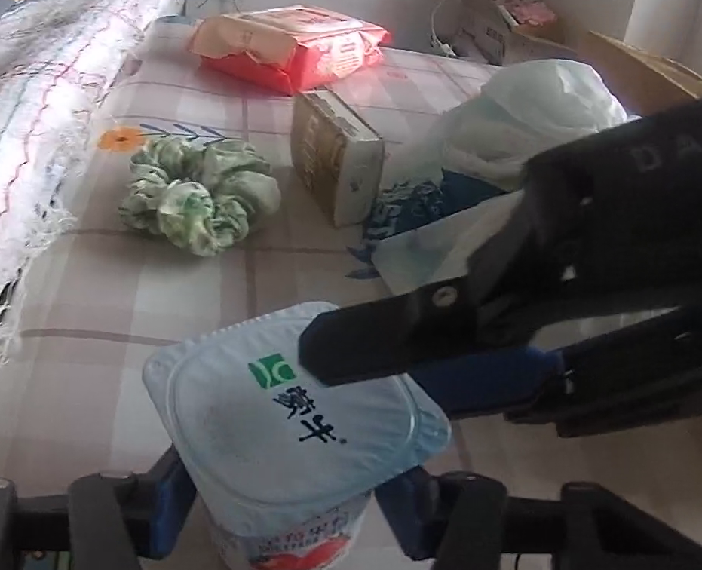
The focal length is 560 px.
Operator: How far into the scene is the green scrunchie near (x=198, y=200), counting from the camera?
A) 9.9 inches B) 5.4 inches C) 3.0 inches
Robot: A
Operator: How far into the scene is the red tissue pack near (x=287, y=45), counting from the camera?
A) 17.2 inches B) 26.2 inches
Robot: A
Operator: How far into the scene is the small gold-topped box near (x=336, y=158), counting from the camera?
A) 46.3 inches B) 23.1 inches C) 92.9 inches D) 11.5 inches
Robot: D
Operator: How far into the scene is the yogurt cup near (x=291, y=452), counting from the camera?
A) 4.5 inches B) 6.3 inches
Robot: A
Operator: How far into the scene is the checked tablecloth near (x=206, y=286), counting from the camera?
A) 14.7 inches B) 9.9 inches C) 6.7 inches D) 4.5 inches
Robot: B
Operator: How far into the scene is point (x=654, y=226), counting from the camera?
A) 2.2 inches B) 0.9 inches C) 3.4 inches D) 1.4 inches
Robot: C
